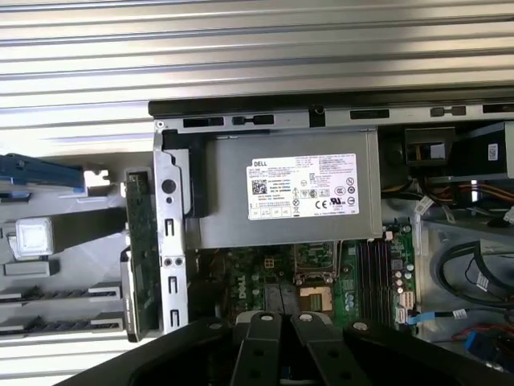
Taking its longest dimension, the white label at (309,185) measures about 3 inches.
